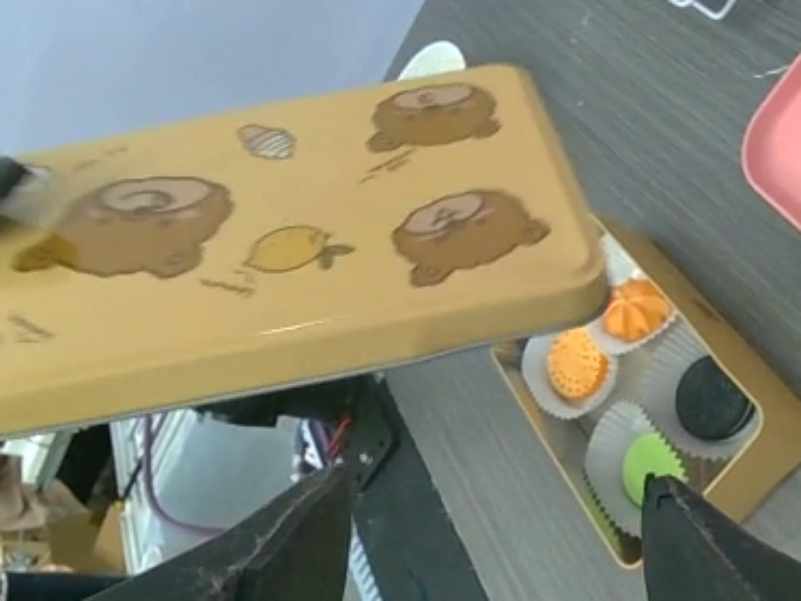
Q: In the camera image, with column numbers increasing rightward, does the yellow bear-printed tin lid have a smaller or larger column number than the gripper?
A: smaller
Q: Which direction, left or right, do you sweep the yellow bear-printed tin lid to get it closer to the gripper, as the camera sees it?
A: right
